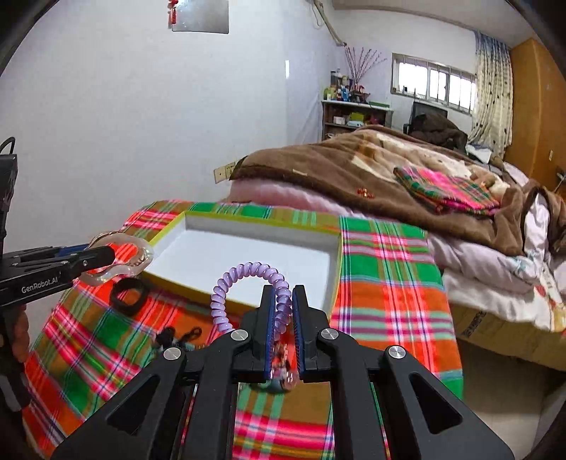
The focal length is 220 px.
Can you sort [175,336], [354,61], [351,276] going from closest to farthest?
[175,336] → [351,276] → [354,61]

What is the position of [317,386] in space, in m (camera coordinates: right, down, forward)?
(0.034, 0.140, 0.168)

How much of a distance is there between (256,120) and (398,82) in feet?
5.993

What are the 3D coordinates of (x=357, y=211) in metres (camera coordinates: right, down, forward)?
(0.183, -0.062, 0.496)

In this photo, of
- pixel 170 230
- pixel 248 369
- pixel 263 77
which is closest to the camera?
pixel 248 369

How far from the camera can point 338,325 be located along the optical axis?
0.734ft

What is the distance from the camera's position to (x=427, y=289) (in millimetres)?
250

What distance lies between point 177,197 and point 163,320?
1006 millimetres

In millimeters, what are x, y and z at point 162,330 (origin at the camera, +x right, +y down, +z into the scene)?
(-129, 101, 197)

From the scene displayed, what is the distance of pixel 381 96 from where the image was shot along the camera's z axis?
6.314 feet

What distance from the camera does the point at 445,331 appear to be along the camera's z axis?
19.2 centimetres

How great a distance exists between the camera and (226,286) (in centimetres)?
13.4

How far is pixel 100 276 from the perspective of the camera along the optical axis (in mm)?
155

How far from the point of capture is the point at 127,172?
2.589 feet

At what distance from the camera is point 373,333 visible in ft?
0.685

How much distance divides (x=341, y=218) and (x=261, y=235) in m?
0.153

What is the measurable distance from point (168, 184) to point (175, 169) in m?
0.084

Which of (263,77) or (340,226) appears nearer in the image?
(340,226)

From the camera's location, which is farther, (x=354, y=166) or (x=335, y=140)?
(x=335, y=140)

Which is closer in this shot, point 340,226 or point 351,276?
point 351,276

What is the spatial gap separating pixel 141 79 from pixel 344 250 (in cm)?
107.6

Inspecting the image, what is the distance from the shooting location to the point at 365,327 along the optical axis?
0.710 feet

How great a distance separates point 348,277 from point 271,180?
14.28 inches
